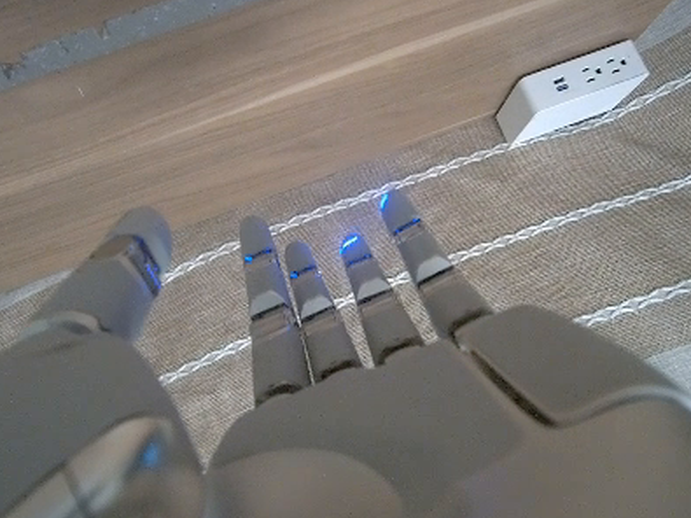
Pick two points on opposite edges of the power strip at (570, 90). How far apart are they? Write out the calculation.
Real span: about 7.2 cm
Edge pixels: (561, 63), (580, 119)
Span in the image = sqrt((580 - 561)^2 + (119 - 63)^2) = 59 px
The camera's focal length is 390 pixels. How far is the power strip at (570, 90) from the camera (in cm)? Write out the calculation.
Distance = focal length * real span / span in the image = 390 * 7.2 / 59 = 47.6 cm
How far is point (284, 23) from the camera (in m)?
0.28
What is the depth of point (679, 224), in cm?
47.6
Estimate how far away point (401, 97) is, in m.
0.41
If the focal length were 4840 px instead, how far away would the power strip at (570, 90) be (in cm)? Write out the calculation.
Distance = focal length * real span / span in the image = 4840 * 7.2 / 59 = 590.6 cm
